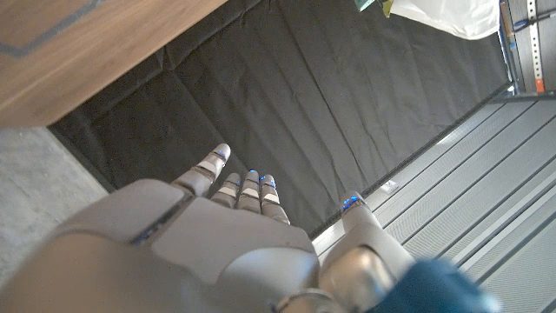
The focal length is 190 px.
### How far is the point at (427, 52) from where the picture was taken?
Approximately 29.7 in.

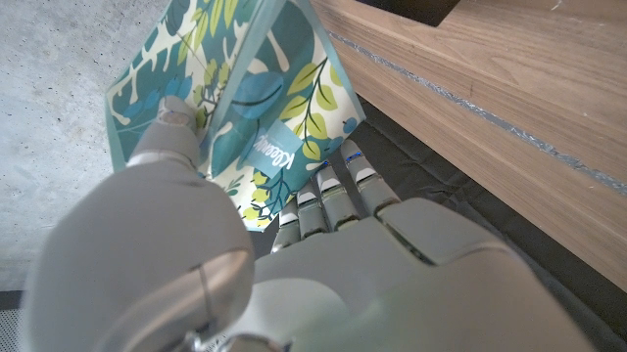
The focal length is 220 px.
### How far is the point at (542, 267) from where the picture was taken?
Approximately 16.6 in.

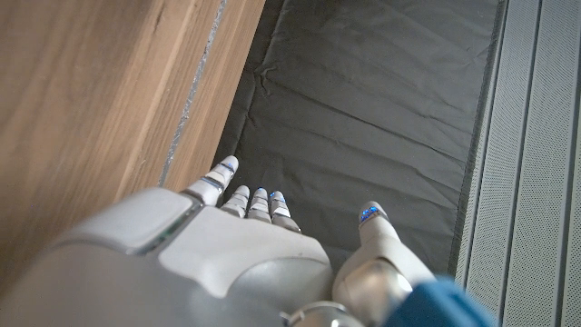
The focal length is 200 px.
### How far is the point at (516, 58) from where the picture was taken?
Approximately 52.8 in.

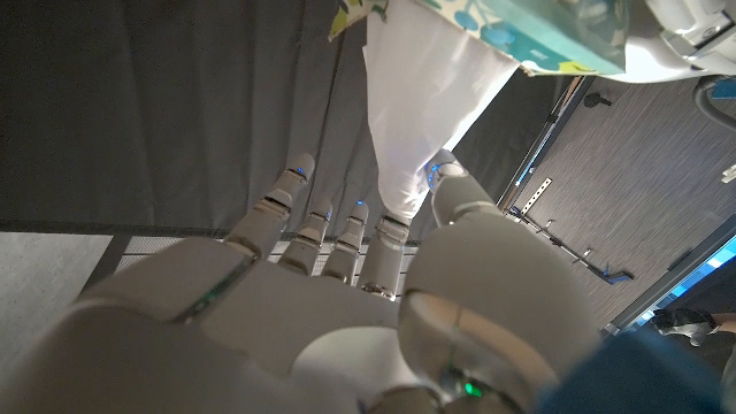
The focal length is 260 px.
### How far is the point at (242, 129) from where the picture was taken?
Approximately 23.2 in.

